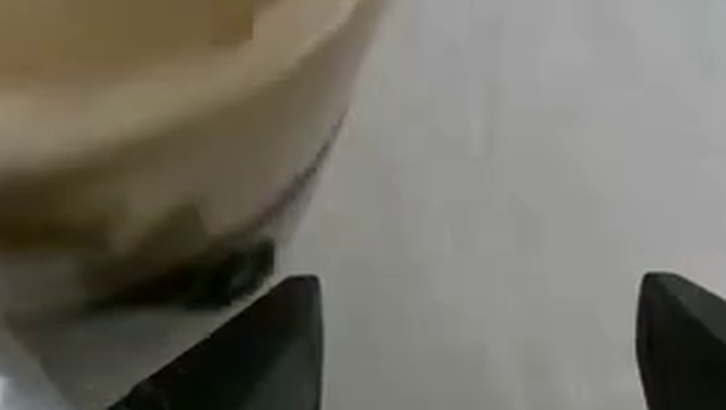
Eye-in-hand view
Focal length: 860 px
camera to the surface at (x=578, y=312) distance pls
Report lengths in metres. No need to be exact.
0.17 m
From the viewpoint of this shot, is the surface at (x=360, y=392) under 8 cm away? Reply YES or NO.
NO
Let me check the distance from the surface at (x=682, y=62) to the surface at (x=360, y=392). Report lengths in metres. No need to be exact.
0.11 m
